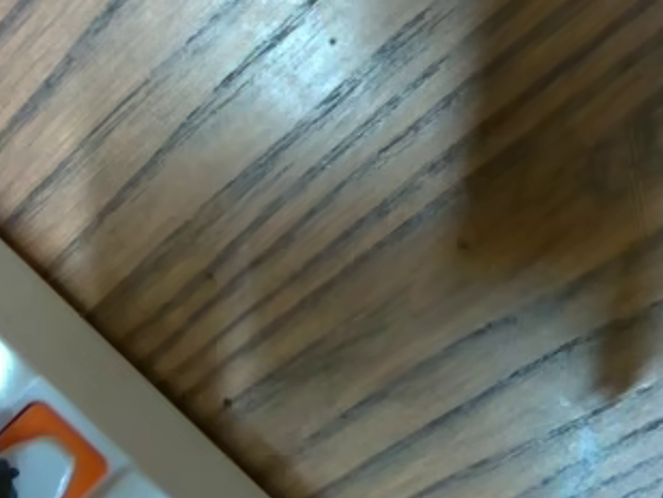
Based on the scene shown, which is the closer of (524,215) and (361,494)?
(524,215)

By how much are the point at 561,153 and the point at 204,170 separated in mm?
54

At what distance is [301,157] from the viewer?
10.5cm

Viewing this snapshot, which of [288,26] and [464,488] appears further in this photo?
[464,488]

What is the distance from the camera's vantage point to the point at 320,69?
10.0 centimetres

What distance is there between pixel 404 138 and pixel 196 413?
6.1 centimetres

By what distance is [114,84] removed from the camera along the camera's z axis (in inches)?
4.16

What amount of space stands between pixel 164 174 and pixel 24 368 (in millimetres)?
35

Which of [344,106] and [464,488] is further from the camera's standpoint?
[464,488]

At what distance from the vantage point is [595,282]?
4.17 inches

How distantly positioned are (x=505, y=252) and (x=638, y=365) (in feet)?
0.10

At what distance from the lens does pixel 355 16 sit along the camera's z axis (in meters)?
0.10

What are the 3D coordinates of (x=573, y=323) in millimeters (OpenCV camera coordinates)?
(38, 12, 109)

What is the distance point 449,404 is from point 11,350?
0.07 meters

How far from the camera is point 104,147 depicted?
109mm

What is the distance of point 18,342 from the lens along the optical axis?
0.10 meters

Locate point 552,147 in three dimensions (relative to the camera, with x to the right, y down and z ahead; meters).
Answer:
(0.032, -0.015, 0.100)

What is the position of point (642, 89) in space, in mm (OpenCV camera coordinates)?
(44, -22, 95)

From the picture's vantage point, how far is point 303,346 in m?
0.12

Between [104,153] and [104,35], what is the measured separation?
18mm

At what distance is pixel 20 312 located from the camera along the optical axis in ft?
0.36
